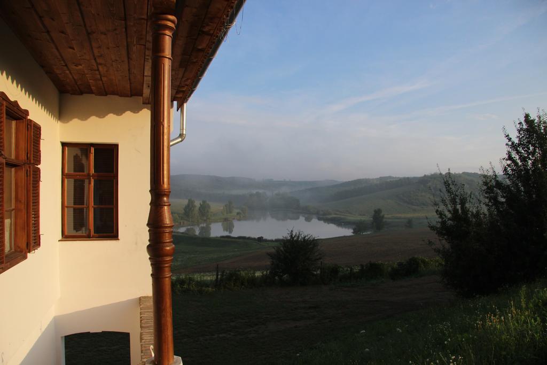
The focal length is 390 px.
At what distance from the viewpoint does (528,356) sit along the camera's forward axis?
3.20m

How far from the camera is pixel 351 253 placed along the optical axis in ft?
107

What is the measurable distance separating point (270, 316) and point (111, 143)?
1082cm

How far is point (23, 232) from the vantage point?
3.51 metres

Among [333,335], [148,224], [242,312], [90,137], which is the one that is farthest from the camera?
[242,312]

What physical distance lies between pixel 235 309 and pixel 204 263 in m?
16.3

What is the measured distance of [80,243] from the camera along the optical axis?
5.16 m

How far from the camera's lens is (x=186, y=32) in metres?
3.11

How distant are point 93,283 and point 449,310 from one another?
7534 mm

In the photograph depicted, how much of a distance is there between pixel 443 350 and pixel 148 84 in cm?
457

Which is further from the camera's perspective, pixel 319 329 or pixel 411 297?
pixel 411 297

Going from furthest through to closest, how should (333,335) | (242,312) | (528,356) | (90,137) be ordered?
1. (242,312)
2. (333,335)
3. (90,137)
4. (528,356)

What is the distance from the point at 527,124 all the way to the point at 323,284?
12.2 m

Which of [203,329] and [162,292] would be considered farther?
[203,329]

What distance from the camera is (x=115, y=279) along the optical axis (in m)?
5.29

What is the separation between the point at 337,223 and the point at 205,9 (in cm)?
7693

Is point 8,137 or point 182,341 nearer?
point 8,137

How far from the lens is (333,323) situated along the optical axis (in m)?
13.0

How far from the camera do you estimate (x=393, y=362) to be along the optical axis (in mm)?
4789

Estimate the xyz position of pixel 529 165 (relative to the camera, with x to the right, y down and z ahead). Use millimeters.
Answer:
(7372, -478, 11289)

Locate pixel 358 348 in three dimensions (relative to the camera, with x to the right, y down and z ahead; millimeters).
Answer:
(1803, 3538, 8336)

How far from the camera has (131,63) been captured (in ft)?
13.1

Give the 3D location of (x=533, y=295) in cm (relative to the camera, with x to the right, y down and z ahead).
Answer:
(343, 148, 515)
